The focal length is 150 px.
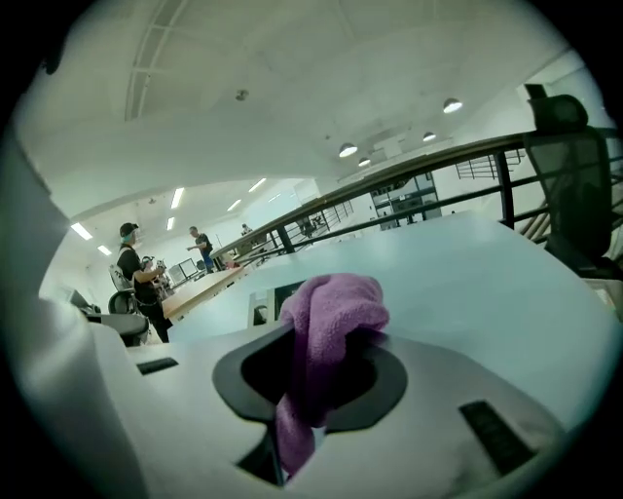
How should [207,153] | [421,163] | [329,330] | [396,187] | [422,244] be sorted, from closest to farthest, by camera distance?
[329,330] < [422,244] < [421,163] < [207,153] < [396,187]

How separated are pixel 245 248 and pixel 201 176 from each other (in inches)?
58.85

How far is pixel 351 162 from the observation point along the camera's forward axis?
5.601 metres

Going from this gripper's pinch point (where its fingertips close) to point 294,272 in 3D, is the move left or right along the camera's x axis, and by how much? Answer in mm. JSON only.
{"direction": "left", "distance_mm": 70}

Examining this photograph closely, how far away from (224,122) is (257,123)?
81.0 centimetres

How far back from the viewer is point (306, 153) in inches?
159.31

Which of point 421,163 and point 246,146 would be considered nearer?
point 421,163

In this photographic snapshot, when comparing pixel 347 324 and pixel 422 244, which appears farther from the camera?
pixel 422 244

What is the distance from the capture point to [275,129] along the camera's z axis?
2.978m

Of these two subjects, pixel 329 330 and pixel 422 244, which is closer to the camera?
pixel 329 330

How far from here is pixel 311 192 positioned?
560.8 centimetres

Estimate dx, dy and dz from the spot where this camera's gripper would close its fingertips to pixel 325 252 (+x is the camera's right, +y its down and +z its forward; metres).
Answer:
(0.075, -0.018, 0.623)

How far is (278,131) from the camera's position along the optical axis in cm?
305.1

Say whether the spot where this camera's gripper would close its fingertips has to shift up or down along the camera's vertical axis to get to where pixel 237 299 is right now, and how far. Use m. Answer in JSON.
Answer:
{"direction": "down", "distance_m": 0.176}

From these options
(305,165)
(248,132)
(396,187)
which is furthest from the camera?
(396,187)

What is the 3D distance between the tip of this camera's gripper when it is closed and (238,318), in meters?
0.411

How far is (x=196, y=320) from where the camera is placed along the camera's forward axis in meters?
0.485

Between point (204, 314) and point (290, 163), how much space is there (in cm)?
397.0

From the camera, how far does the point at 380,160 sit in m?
5.465

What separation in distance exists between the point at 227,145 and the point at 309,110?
2089 millimetres

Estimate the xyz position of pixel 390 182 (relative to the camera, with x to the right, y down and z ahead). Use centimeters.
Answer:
(39.0, -31.3, 64.4)

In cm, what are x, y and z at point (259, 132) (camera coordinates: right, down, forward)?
(-116.0, -251.0, 265.9)

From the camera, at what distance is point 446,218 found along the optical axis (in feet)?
1.558

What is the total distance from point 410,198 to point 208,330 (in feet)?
26.434

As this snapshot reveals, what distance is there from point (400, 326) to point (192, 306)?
4.427 ft

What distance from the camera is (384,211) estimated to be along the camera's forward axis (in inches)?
269.96

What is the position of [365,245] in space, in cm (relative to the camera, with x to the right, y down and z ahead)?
(22.7, -0.3, 60.4)
